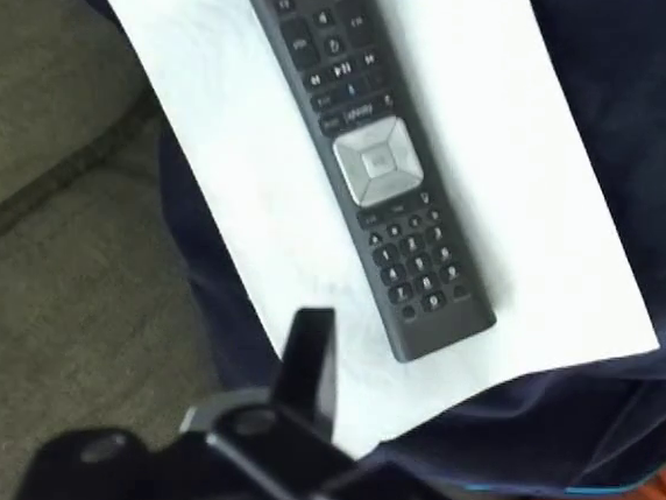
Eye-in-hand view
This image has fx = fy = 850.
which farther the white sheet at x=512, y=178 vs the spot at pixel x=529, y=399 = spot at pixel x=529, y=399
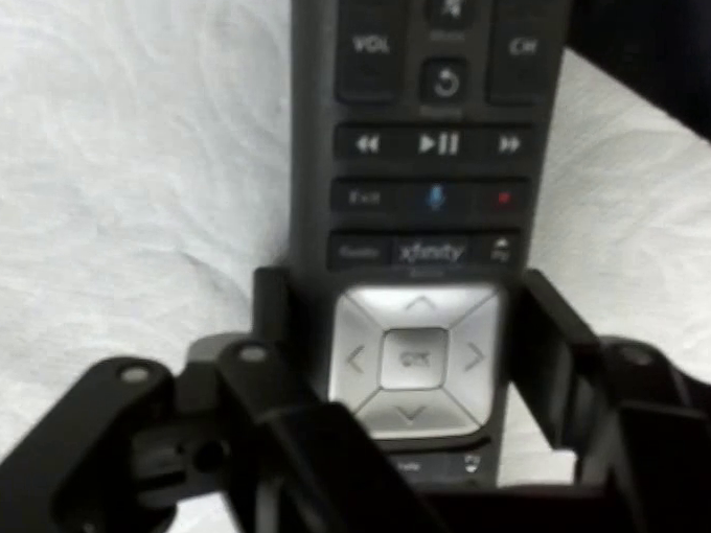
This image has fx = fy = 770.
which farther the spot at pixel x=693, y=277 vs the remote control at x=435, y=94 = spot at pixel x=693, y=277
